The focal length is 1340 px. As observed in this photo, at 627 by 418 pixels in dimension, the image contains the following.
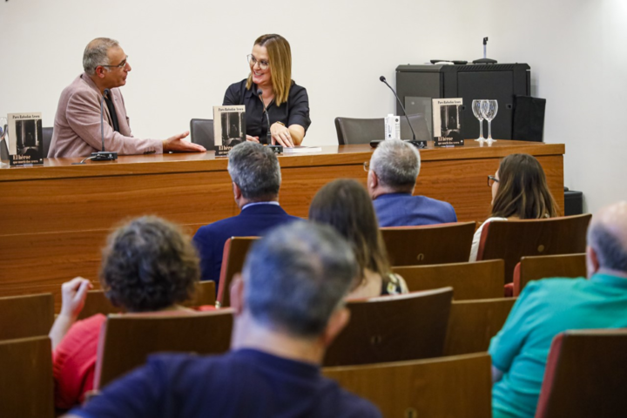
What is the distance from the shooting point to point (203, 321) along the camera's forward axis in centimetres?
261

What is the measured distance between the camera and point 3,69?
34.9 ft

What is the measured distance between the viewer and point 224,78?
38.4ft

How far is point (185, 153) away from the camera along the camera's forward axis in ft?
23.9

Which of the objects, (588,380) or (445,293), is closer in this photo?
(588,380)

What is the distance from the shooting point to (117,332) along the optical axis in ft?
8.27

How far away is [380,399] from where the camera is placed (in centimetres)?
223

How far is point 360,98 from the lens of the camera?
12.5 m

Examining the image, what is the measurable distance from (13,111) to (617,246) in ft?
28.0

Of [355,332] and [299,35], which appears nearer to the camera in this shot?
[355,332]

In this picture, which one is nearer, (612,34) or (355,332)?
(355,332)

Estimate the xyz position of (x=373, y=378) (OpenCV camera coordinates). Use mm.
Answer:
(99, 280, 2220)

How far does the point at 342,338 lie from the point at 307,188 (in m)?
4.00

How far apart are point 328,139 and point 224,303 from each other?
27.7 feet

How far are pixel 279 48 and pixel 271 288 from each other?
6.30 meters

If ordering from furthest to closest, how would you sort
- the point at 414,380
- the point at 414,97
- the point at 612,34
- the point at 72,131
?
the point at 414,97, the point at 612,34, the point at 72,131, the point at 414,380

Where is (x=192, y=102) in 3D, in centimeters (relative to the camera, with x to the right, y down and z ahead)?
(-105, -92, 1162)

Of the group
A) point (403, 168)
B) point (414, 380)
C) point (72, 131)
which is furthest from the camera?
point (72, 131)

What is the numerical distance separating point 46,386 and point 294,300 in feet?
4.16

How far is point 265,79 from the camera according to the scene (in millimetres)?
7984

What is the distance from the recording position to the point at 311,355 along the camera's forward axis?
5.36 ft

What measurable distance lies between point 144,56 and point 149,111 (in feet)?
1.59

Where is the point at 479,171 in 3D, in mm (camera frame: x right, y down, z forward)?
(893, -204, 7219)
